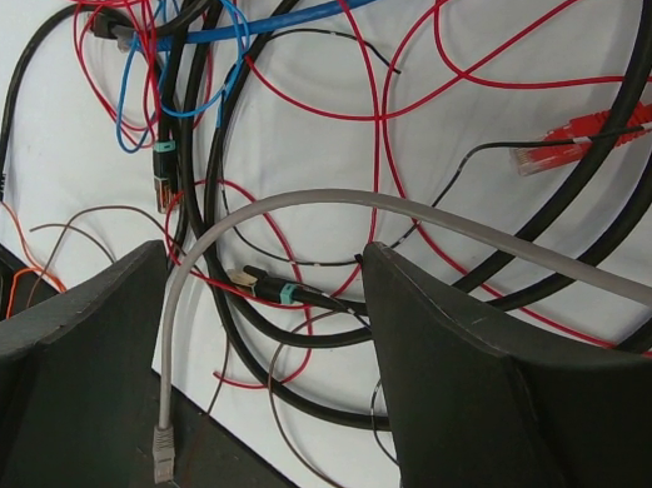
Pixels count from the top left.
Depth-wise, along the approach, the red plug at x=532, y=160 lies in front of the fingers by 4.1 centimeters.
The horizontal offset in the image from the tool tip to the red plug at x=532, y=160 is 9.8 centimeters to the right.
